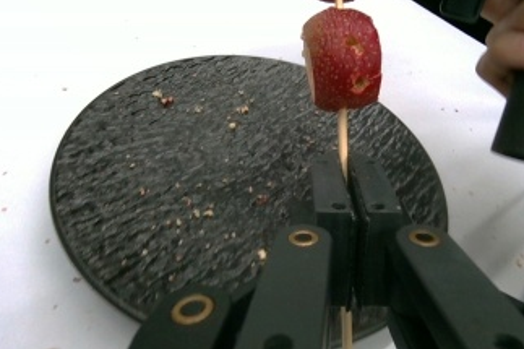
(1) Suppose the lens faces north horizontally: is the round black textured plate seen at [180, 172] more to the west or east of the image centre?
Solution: West
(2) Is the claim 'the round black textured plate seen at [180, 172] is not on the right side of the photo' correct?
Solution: Yes
